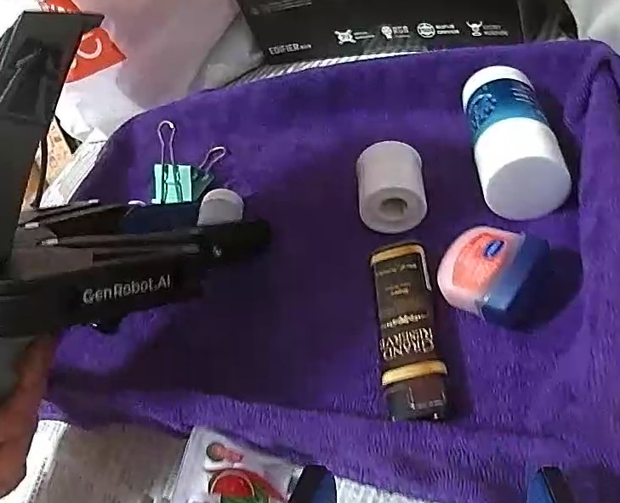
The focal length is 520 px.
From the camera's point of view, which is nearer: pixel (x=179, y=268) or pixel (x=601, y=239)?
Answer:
pixel (x=601, y=239)
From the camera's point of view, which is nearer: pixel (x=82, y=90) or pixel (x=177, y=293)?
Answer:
pixel (x=177, y=293)
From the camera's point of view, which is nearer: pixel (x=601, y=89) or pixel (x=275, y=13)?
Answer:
pixel (x=601, y=89)
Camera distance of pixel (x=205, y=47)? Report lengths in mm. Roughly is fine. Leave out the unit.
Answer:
403
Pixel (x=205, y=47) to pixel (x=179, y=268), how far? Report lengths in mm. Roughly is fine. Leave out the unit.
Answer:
282
